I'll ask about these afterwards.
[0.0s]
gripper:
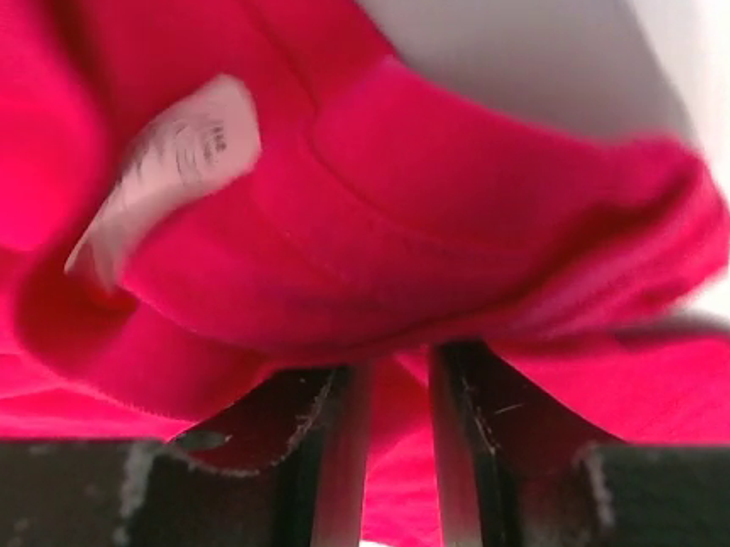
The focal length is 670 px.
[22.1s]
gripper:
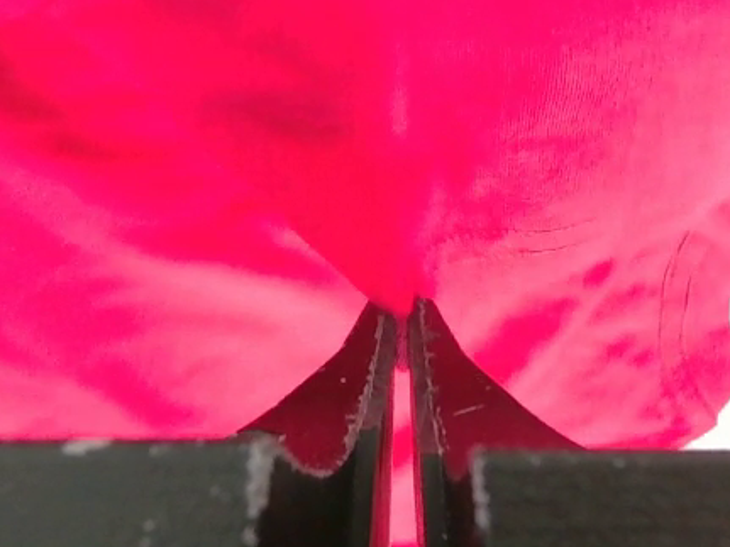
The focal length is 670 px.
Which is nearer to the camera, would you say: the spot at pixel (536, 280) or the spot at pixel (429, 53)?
spot at pixel (429, 53)
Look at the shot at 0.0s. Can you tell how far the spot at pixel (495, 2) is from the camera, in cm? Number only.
10.7
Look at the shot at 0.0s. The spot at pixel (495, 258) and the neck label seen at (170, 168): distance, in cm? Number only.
6.2
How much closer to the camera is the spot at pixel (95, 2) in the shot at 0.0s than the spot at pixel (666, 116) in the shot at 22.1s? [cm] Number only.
5.5
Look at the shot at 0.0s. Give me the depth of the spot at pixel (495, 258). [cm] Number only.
12.3
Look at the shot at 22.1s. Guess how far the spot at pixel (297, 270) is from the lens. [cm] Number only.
19.3
